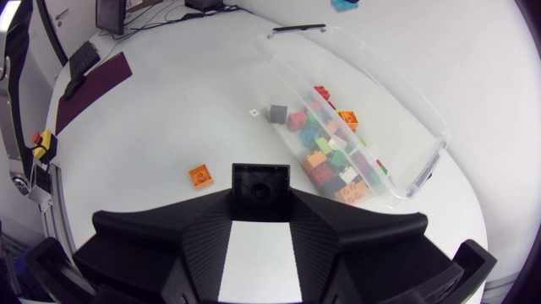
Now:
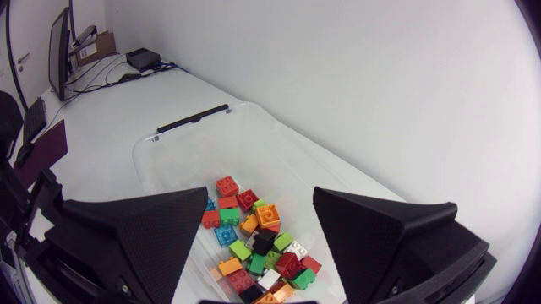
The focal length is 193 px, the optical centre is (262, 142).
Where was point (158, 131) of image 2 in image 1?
[275, 30]
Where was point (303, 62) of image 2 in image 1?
[369, 12]
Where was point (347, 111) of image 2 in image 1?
[403, 58]
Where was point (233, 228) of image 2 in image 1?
[316, 130]
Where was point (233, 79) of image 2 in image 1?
[302, 21]
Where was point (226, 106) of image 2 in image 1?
[324, 26]
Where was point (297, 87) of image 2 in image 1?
[363, 32]
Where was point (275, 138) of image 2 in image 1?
[360, 54]
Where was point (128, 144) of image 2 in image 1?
[205, 64]
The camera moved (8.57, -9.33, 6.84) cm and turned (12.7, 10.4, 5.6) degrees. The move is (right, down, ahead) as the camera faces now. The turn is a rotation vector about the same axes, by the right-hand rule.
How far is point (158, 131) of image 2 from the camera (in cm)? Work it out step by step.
Same point in image 1: (275, 30)
Lens distortion: too large to triangulate
Estimated depth ~ 21.6 cm
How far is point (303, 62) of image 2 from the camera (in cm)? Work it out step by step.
Same point in image 1: (369, 12)
Lens distortion: too large to triangulate
Estimated depth ~ 43.0 cm
